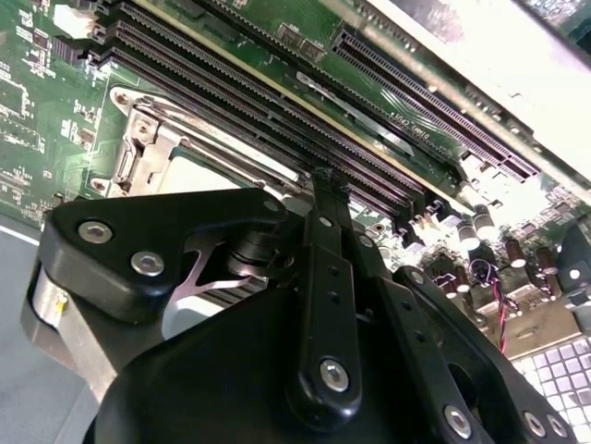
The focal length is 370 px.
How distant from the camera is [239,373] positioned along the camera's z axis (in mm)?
63

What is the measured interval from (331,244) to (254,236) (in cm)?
2.3

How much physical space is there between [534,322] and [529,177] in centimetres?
8.1

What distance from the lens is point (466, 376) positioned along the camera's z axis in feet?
0.299

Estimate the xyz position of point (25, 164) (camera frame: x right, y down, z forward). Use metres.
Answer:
(-0.133, -0.028, 0.179)

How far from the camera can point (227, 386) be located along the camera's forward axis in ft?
0.197

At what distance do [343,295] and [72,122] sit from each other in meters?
0.144

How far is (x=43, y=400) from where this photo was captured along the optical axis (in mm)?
173

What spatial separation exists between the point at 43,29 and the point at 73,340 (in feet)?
0.392

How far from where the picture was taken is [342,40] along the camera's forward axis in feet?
0.360

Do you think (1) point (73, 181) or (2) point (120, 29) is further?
(1) point (73, 181)

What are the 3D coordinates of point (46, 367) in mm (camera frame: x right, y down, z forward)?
(-124, 74, 181)

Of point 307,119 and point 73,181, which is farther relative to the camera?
point 73,181

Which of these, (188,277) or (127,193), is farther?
(127,193)

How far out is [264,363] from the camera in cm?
6.7

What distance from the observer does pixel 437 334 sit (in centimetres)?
10.1

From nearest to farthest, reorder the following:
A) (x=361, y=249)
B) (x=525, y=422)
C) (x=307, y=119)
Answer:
(x=525, y=422), (x=361, y=249), (x=307, y=119)

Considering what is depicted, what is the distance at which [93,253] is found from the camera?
0.069 metres

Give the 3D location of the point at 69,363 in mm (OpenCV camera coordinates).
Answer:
(-49, 31, 79)

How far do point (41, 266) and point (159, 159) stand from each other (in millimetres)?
89

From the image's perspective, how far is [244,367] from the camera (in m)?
0.065

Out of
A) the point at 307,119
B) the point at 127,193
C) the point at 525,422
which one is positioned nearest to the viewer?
the point at 525,422

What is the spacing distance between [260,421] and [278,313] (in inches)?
1.01
